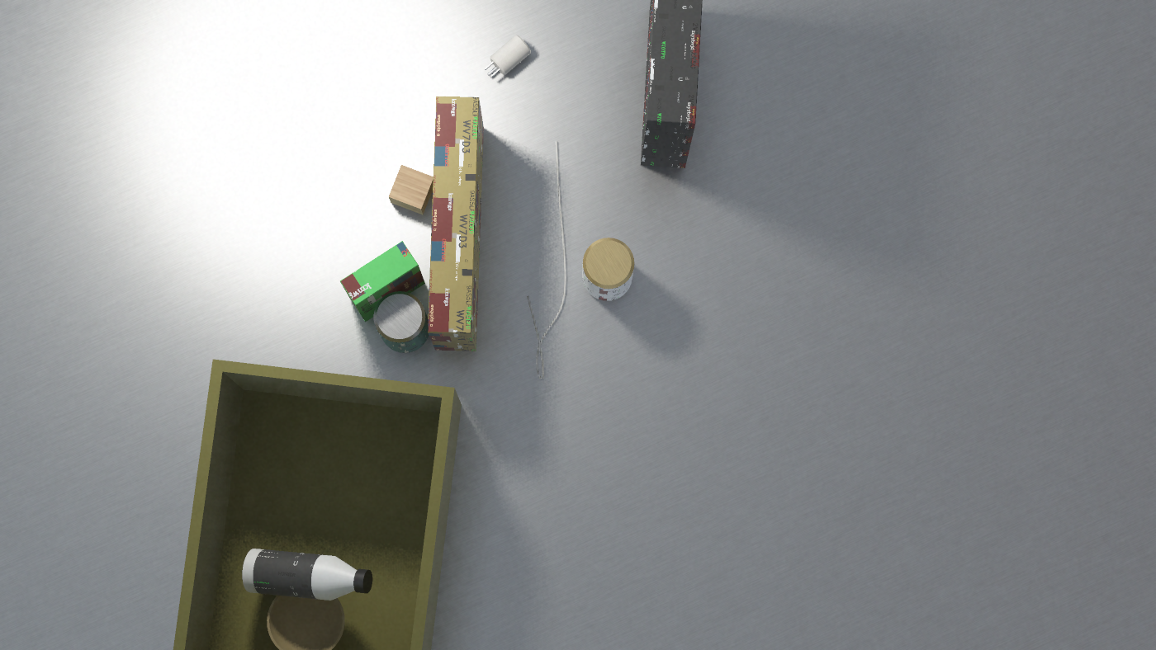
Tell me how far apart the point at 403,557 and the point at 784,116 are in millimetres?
770

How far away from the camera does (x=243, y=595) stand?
11.491ft

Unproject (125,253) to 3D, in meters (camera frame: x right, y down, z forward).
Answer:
(-0.597, -0.094, 3.562)

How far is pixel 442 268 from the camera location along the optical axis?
11.044 ft

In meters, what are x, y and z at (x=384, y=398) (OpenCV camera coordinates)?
(-0.245, 0.092, 3.416)

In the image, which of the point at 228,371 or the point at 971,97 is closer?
the point at 228,371

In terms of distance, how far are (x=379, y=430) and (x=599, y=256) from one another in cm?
37.6

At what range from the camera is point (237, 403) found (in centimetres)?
349.3

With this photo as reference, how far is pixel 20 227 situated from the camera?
140.38 inches

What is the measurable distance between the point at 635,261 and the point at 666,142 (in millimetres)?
214

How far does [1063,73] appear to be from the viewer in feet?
11.80

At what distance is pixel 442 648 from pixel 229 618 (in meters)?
0.28

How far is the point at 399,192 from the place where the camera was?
3.53 m

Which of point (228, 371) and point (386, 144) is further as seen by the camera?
point (386, 144)

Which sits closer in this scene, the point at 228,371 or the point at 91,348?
the point at 228,371

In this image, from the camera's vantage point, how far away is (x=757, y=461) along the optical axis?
353.0 centimetres

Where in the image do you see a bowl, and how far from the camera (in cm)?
(305, 623), 347.2 cm

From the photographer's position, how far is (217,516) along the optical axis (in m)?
3.43

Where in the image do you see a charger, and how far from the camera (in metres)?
(509, 56), 3.564 metres
